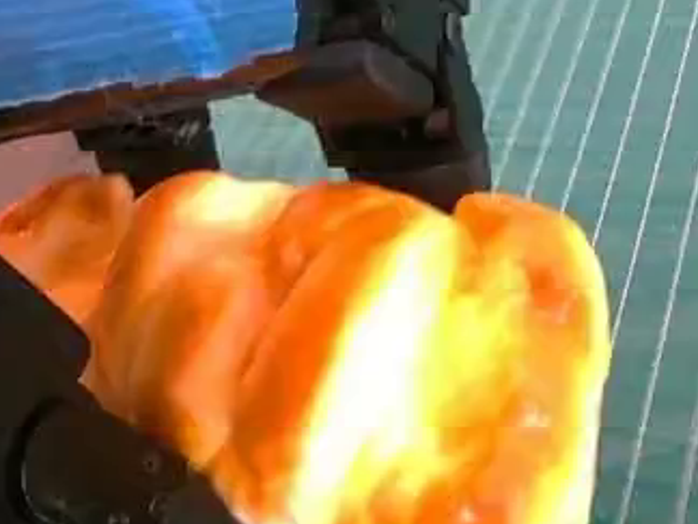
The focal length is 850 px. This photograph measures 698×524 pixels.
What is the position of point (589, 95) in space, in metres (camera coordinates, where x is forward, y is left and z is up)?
(0.239, -0.066, 0.046)

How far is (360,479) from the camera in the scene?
0.383 feet

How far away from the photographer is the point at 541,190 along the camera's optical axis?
8.82 inches

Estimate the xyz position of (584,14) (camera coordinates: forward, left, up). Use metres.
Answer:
(0.260, -0.071, 0.075)

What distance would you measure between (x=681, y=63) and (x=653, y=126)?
0.081 feet

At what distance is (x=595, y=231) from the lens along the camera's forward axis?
211mm

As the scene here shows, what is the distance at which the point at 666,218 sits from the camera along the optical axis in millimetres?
207

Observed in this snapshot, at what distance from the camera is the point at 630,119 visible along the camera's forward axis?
0.752 feet

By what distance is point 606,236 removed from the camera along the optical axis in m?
0.209

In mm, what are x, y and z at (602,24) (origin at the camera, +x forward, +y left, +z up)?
(255, -75, 71)

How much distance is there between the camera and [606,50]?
248 millimetres

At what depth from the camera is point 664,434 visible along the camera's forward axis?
17.5 cm

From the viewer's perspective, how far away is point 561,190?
0.222 metres
